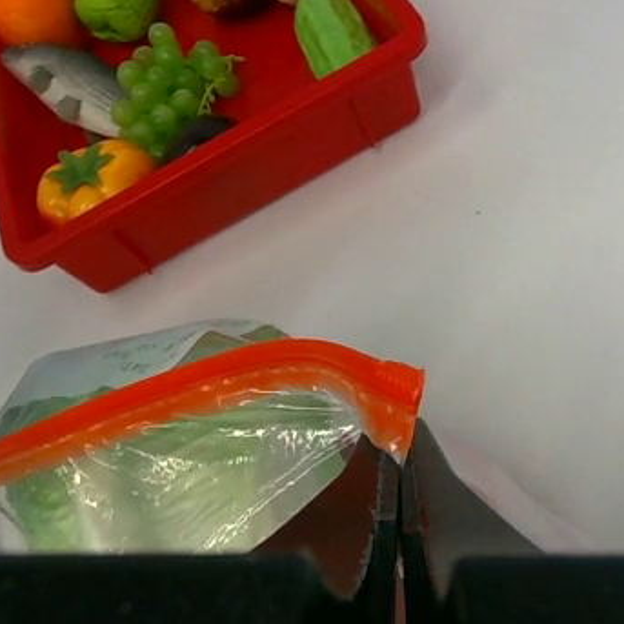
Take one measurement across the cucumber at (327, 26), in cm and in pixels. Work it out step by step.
Physical span ≈ 4.6 cm
Edge pixels: (299, 42), (356, 11)
Apparent span = √((356 - 299)² + (42 - 11)²) = 65 px
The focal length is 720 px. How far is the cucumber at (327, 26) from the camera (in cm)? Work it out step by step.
Depth = focal length · physical span / apparent span = 720 · 4.6 / 65 = 51.0 cm
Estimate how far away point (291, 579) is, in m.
0.037
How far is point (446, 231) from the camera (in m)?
0.455
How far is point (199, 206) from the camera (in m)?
0.461
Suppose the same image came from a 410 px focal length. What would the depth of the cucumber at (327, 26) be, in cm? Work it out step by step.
Depth = focal length · physical span / apparent span = 410 · 4.6 / 65 = 29.0 cm
